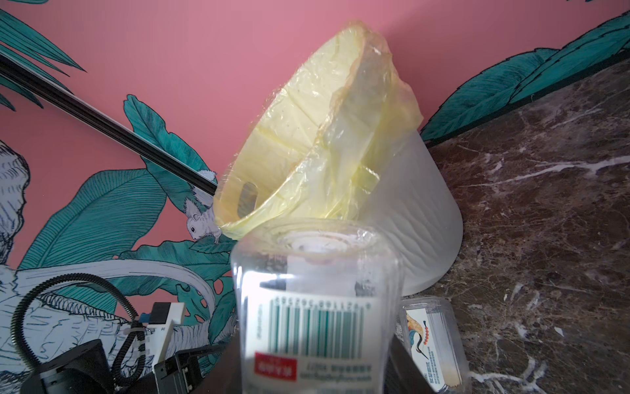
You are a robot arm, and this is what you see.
Operator: At what distance from the camera does point column 148, row 138 appear?
1: 69.6 centimeters 2: 275.6 centimeters 3: 138.5 centimeters 4: 35.0 centimeters
Robot: 1
Operator: Quick one: depth of point column 241, row 179?
1: 36.4 centimeters 2: 5.0 centimeters 3: 18.8 centimeters 4: 9.7 centimeters
Robot: 1
Operator: In this image, which is closer: point column 449, row 328 or point column 358, row 187?
1: point column 358, row 187 2: point column 449, row 328
Robot: 1
